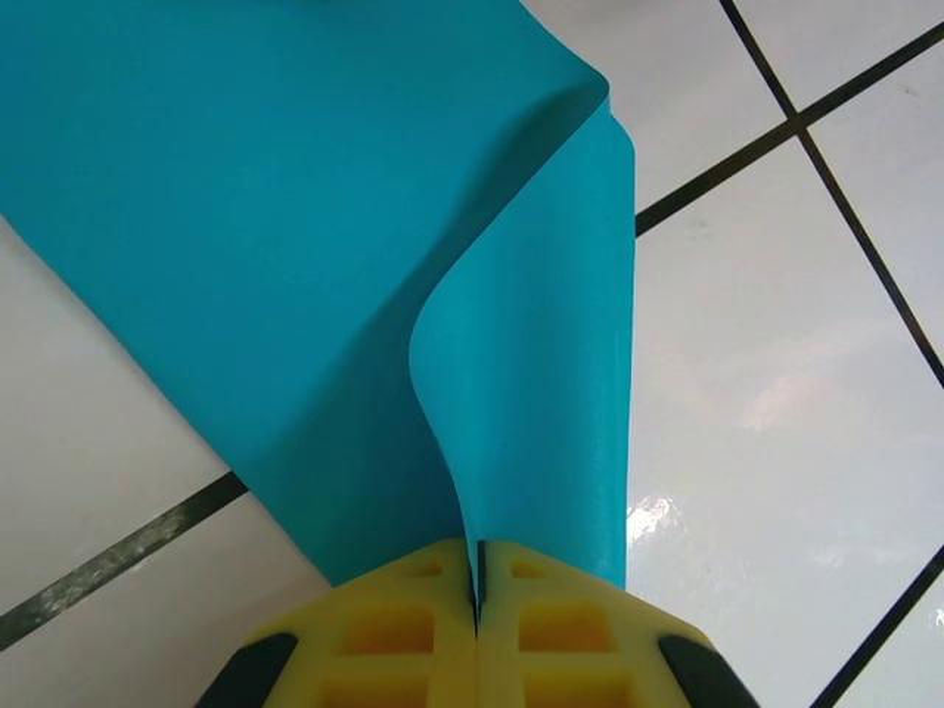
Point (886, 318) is 0 inches above the floor.
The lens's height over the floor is 4 inches.
